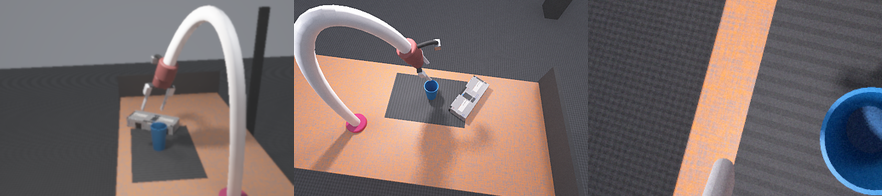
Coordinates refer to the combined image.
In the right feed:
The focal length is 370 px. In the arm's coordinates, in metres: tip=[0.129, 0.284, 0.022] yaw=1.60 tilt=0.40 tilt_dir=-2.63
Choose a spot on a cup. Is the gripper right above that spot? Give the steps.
Cup: pixel (871, 138)
Where the gripper would land: (830, 146)
Gap right in the picture ≈ 0.029 m
Gap up in the picture ≈ -0.002 m
Picture right, in the arm's axes = (cos(yaw), sin(yaw)) = (cos(1.60), sin(1.60)) = (-0.029, 1.000)
Picture up, in the arm's axes = (-sin(yaw), cos(yaw)) = (-1.000, -0.029)
Move = gap right × picture right + gap up × picture up = 0.029 × (-0.029, 1.000) + (-0.002) × (-1.000, -0.029) = (0.001, 0.029) m
New position = tip + move = (0.129, 0.284) + (0.001, 0.029) = (0.130, 0.313) m
Distance to move = √(0.001² + 0.029²) = 0.029 m
Lined up (within 0.02 m)? 0.029 ≥ 0.02, so no
